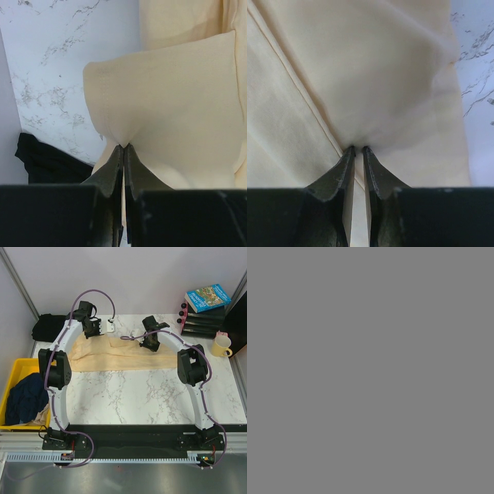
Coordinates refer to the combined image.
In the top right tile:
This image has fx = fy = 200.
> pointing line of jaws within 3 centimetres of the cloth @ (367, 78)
no
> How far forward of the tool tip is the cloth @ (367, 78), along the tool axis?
The cloth @ (367, 78) is 21 millimetres ahead.
